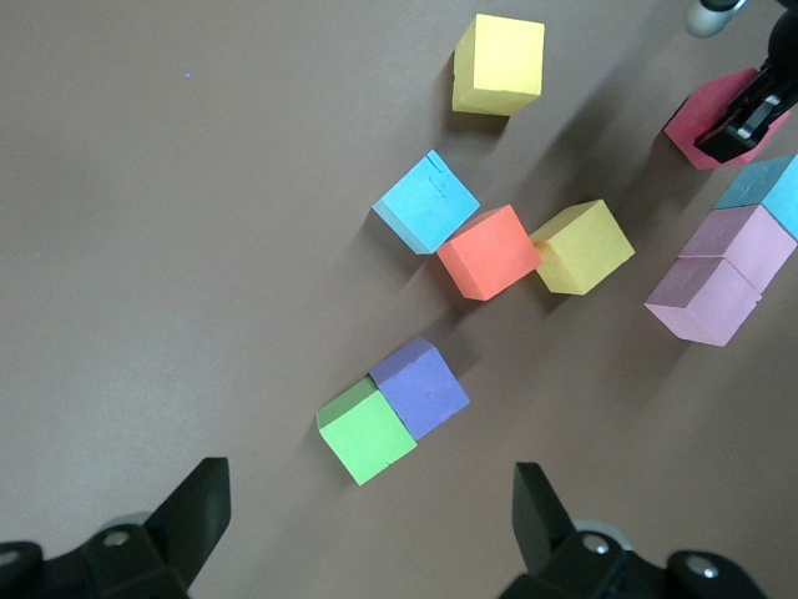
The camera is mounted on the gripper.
Sliding the yellow block @ (x=500, y=50) straight sideways in the image until it meets the green cube @ (x=358, y=423), which direction would it travel: right or left? left
If a robot misplaced the yellow block @ (x=500, y=50) onto the green cube @ (x=358, y=423)'s location, which direction in the image fixes it, left or right? right
